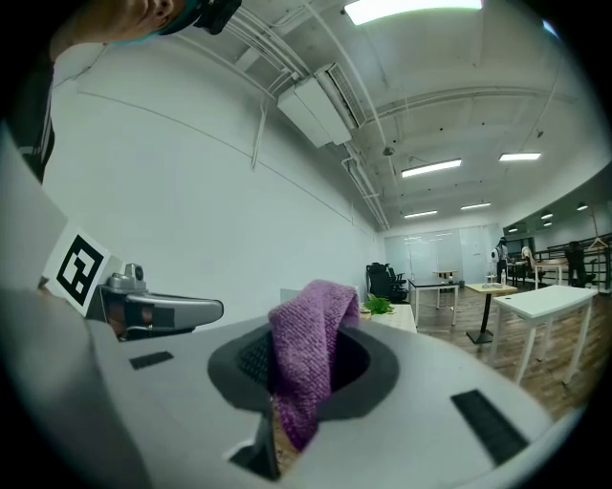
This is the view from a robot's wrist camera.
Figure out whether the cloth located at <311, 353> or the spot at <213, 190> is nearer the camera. the cloth located at <311, 353>
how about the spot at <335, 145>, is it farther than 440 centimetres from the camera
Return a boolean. false
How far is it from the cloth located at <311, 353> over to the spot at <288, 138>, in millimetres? 2170 millimetres
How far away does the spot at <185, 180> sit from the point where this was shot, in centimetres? 74 centimetres
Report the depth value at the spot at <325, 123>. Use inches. 59 inches
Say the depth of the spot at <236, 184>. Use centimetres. 105 centimetres
